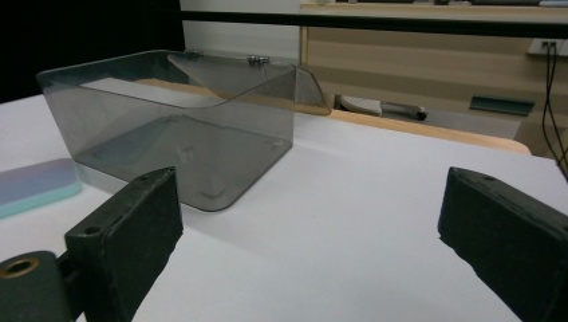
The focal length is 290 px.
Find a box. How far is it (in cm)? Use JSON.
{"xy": [174, 128], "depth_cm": 22.5}
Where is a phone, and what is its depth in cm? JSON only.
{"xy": [32, 183], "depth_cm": 29.4}
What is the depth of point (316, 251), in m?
0.218
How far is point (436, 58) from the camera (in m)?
1.197
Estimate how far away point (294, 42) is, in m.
1.423
